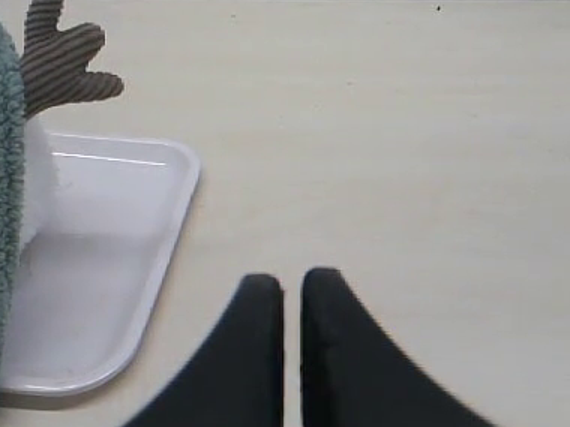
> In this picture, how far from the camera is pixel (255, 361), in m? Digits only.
0.088
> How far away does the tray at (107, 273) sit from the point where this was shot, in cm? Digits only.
37.9
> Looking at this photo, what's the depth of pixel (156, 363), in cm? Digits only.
33.6
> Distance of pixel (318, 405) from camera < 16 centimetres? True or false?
true
